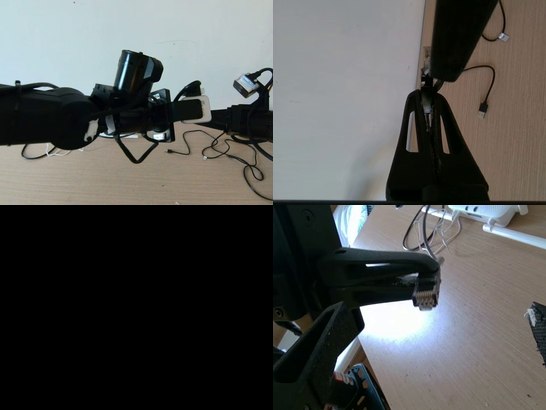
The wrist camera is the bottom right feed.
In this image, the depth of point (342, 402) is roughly 0.63 m.
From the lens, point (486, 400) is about 0.35 m away.
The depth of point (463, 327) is 0.44 m.
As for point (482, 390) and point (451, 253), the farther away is point (451, 253).
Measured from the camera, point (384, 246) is 0.88 m away.
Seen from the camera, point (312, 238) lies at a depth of 0.16 m.
